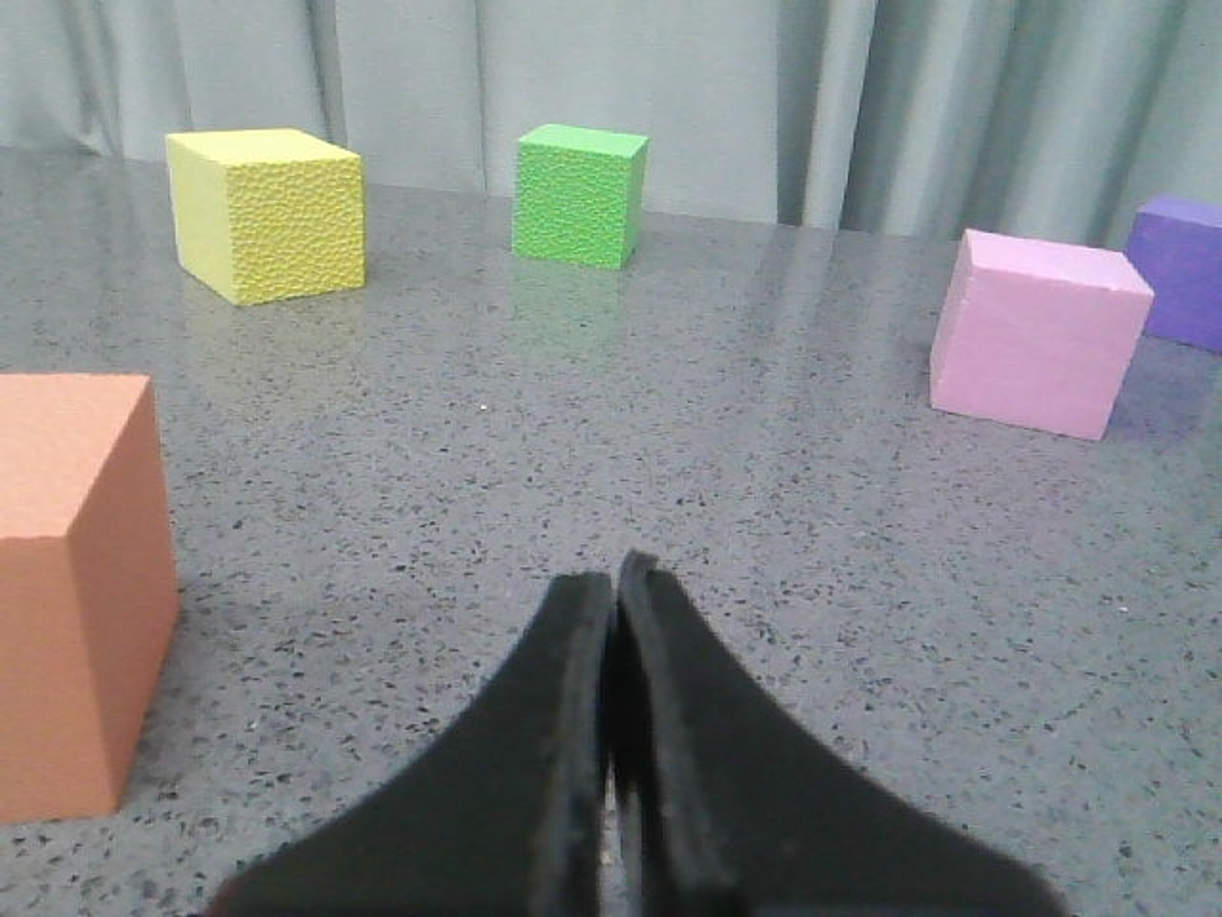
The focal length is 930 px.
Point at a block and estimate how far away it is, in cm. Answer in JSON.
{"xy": [86, 553], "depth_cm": 15.6}
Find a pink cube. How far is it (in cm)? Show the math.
Position in the image: (1041, 323)
Edge pixels: (1021, 424), (1059, 243)
Size in the image = √((1059 − 1021)² + (424 − 243)²) = 185 px
Actual size ≈ 7.6 cm
Depth = focal length × actual size ÷ size in the image = 930 × 7.6 ÷ 185 = 38.2 cm
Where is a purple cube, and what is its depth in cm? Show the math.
Position in the image: (1173, 249)
Edge pixels: (1173, 197), (1173, 339)
Size in the image = 339 − 197 = 142 px
Actual size ≈ 7.6 cm
Depth = focal length × actual size ÷ size in the image = 930 × 7.6 ÷ 142 = 49.8 cm
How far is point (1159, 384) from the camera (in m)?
0.42
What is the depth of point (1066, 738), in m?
0.21
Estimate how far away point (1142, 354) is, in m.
0.46
